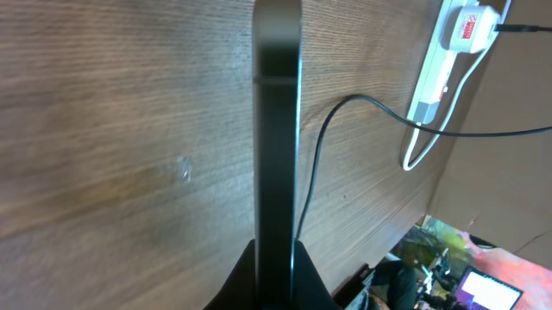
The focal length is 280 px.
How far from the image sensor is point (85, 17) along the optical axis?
0.108 m

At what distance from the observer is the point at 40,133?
0.111m

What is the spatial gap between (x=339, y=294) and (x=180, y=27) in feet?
1.657

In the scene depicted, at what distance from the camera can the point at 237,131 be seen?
0.183 metres

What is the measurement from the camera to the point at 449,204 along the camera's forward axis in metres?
0.772

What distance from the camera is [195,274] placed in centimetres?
20.6

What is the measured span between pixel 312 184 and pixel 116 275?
0.174m

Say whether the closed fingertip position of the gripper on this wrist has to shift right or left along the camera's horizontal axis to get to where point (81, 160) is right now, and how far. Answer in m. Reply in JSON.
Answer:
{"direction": "left", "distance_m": 0.088}

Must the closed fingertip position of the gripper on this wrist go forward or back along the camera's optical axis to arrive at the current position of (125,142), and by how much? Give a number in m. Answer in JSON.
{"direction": "forward", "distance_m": 0.040}

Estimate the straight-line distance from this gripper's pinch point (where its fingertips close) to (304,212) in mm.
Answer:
190

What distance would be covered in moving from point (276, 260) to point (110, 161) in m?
0.108

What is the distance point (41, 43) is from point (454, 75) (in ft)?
1.839

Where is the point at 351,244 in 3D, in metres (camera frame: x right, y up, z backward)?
(0.118, -0.140, -0.441)

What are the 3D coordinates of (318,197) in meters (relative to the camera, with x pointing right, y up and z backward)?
(0.045, -0.044, -0.298)

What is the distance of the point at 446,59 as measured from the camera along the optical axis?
350mm

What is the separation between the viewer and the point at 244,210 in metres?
0.218

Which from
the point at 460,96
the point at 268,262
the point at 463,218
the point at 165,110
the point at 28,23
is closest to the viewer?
the point at 268,262

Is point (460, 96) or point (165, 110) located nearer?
point (165, 110)

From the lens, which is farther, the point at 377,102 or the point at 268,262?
the point at 377,102

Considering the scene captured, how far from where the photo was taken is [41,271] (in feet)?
0.428

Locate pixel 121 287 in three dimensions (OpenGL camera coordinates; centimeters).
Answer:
(-9.3, -7.8, -16.5)

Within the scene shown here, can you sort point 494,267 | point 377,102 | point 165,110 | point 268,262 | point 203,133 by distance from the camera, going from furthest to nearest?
point 494,267, point 377,102, point 203,133, point 165,110, point 268,262

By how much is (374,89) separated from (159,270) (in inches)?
10.24

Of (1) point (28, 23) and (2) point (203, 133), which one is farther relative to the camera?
(2) point (203, 133)

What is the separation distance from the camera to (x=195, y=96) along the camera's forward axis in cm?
15.2

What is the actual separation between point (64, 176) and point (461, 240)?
2.471 metres

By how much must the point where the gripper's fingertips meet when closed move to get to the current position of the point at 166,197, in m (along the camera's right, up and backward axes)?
(-0.064, 0.009, -0.068)
